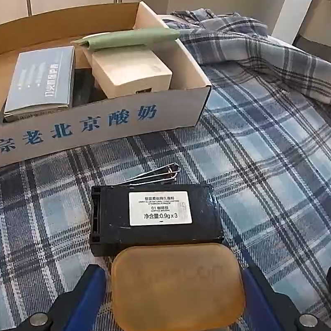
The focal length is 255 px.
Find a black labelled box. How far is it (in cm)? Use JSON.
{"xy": [156, 215], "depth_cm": 12.5}
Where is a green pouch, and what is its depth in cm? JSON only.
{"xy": [132, 37], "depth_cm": 15.2}
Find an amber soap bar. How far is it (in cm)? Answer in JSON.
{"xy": [177, 288], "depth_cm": 10.8}
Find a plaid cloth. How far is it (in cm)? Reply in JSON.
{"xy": [297, 180], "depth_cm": 17.8}
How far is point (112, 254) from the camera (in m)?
0.123
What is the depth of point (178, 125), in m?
0.181
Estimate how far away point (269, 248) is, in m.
0.145
